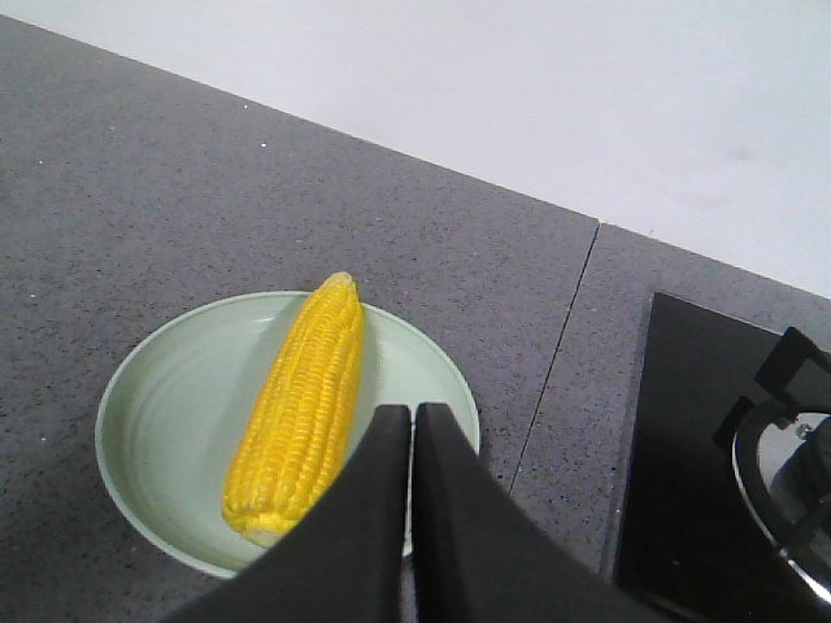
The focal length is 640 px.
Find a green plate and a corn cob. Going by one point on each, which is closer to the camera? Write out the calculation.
Green plate: pixel (177, 401), depth ~ 35.1 cm
Corn cob: pixel (287, 461), depth ~ 28.7 cm
Compare the depths: 28.7 < 35.1
Answer: corn cob
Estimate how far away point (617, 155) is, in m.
0.601
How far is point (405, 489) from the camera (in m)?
0.092
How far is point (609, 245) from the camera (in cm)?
59.9
